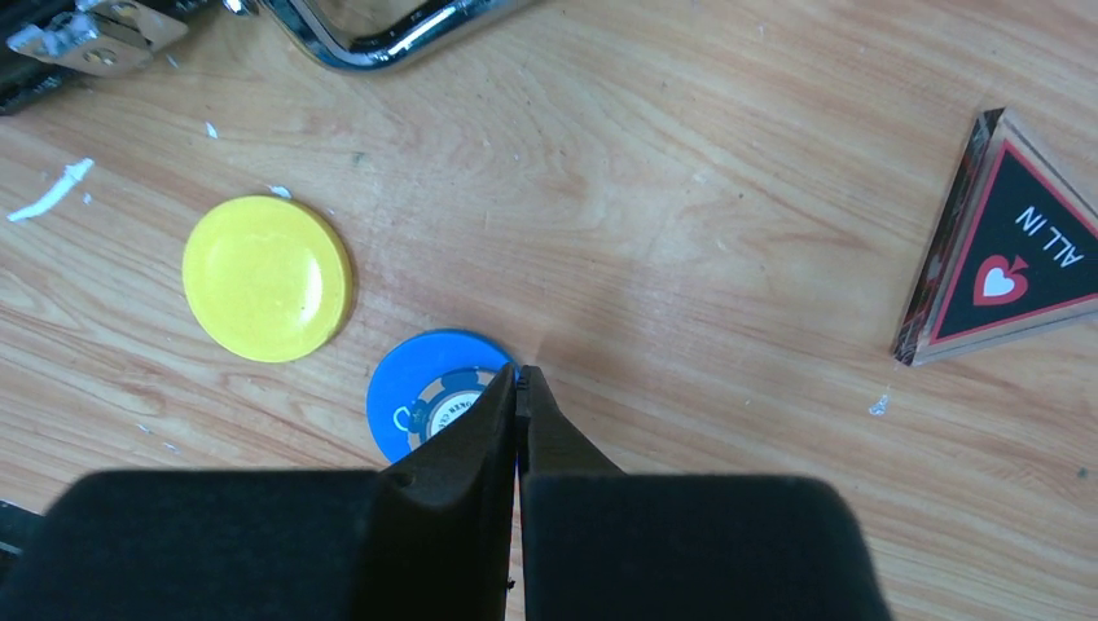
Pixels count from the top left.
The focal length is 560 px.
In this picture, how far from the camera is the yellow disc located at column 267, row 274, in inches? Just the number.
6.4
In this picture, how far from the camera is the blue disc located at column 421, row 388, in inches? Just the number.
6.6
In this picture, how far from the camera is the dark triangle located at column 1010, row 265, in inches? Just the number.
5.8
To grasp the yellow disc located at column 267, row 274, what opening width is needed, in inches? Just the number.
2.0
